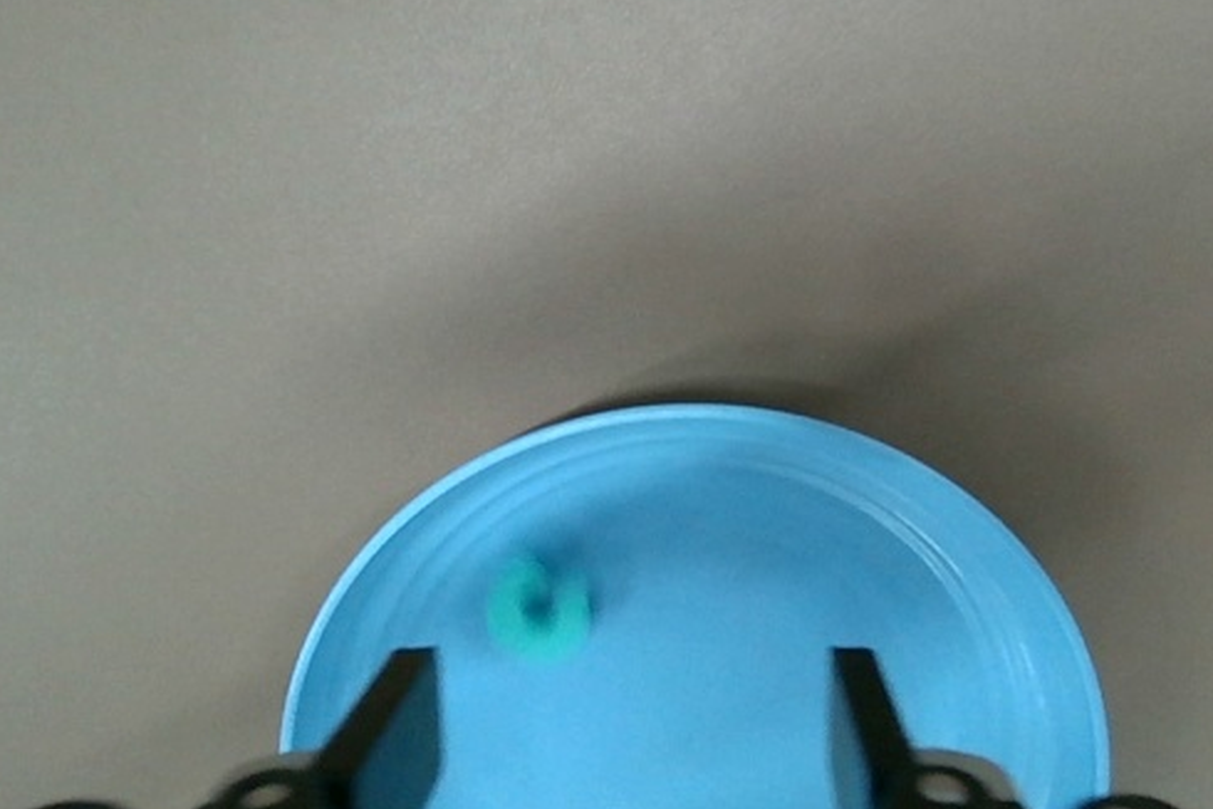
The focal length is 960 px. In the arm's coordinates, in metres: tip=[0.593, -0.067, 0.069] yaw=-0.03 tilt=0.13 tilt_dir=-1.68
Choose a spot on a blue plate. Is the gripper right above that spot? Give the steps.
Blue plate: pixel (984, 590)
Where the gripper would land: (653, 520)
Error right in the image ≈ 0.079 m
Error up in the image ≈ -0.017 m
Image right, in the arm's axes = (cos(yaw), sin(yaw)) = (cos(-0.03), sin(-0.03)) = (1.000, -0.030)
Image up, in the arm's axes = (-sin(yaw), cos(yaw)) = (0.030, 1.000)
Move = error right * image right + error up * image up = 0.079 * (1.000, -0.030) + (-0.017) * (0.030, 1.000) = (0.078, -0.019) m
New position = tip + move = (0.593, -0.067) + (0.078, -0.019) = (0.671, -0.086) m
Distance to move = sqrt(0.078^2 + (-0.019)^2) = 0.080 m
Lined up (within 0.02 m)? 0.080 >= 0.02, so no
